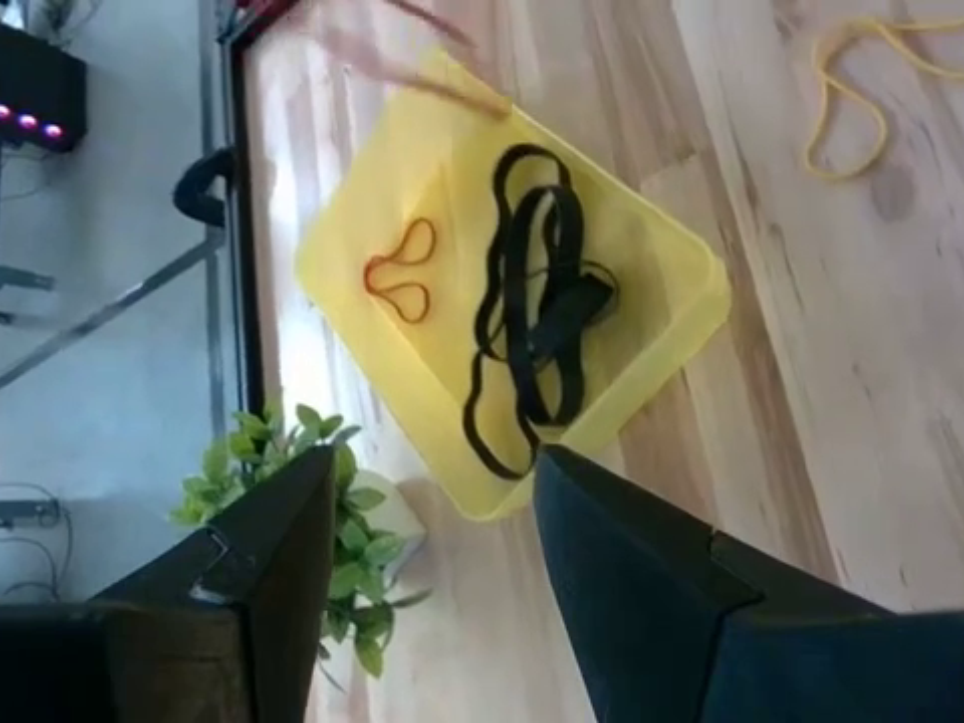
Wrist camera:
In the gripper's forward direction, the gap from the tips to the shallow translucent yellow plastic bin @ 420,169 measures 407 millimeters.
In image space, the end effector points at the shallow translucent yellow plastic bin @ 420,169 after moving up.
